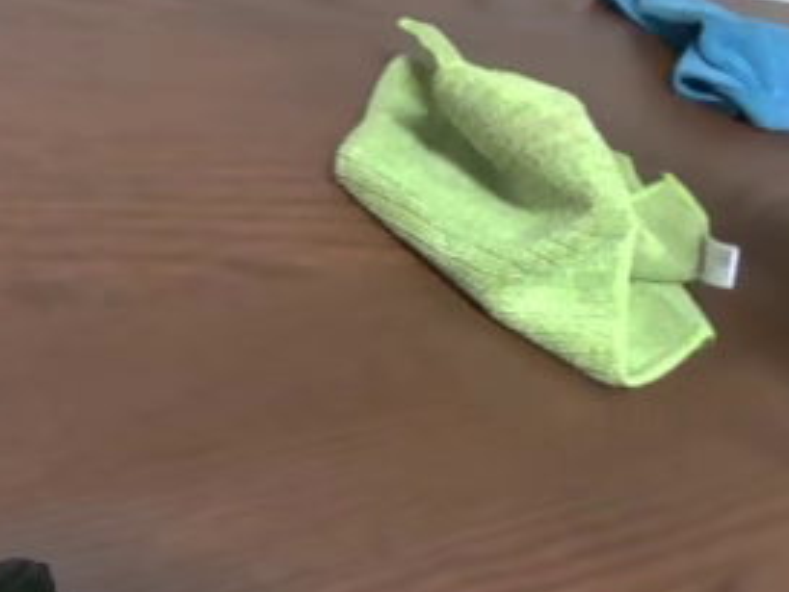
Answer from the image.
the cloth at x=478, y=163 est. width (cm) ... 9.1
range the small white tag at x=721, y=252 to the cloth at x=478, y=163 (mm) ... 124
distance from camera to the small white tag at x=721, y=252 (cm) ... 45.2
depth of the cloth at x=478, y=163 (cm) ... 45.3
